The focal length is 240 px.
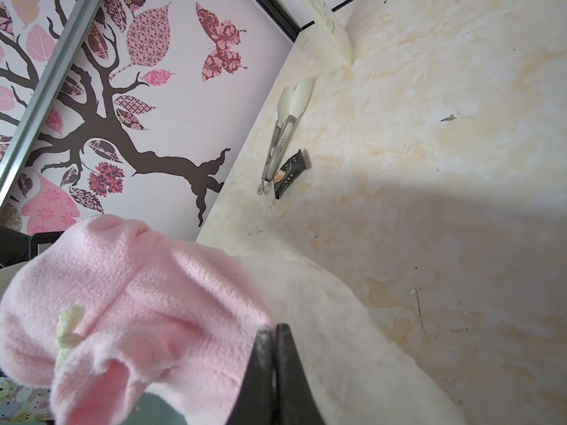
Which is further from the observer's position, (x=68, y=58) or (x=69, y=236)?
(x=68, y=58)

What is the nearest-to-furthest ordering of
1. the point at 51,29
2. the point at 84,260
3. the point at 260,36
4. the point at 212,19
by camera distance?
the point at 84,260, the point at 51,29, the point at 212,19, the point at 260,36

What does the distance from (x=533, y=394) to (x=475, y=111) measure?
0.23m

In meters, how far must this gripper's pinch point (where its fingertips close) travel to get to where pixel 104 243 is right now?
0.11

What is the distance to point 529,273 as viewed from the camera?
182 millimetres

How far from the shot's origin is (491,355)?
183 millimetres

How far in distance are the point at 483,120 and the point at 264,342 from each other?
287 mm

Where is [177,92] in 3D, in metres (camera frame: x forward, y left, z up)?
(0.636, 0.294, 0.312)

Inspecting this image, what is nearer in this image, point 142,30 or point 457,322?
point 457,322

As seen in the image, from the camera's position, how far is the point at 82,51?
51.8 cm

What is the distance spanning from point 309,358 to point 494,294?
16.6cm

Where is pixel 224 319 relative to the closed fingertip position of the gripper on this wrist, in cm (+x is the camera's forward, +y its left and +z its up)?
(2.2, 2.4, -0.3)

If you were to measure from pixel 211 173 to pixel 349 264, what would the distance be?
0.57m

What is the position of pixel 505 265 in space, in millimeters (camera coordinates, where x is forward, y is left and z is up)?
(193, -171, -38)

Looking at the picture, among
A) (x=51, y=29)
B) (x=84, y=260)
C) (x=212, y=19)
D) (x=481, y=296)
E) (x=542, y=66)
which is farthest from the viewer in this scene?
(x=212, y=19)

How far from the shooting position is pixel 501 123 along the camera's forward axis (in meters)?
0.23

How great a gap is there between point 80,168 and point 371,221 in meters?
0.69

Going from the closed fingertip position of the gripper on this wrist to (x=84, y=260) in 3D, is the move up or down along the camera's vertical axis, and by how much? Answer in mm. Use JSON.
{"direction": "up", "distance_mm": 21}

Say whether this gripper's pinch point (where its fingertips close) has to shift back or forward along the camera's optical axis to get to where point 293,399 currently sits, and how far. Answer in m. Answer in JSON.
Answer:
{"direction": "back", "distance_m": 0.034}

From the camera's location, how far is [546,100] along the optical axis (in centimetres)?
21.0

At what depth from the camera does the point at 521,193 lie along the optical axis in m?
0.20

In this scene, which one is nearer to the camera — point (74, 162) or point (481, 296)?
point (481, 296)

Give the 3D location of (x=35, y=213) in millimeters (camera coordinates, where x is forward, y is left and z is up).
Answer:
(556, 603, -2)

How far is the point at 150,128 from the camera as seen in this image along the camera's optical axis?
2.059ft

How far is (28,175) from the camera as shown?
53.0cm

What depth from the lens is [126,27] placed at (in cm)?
54.5

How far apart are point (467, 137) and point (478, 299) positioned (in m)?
0.15
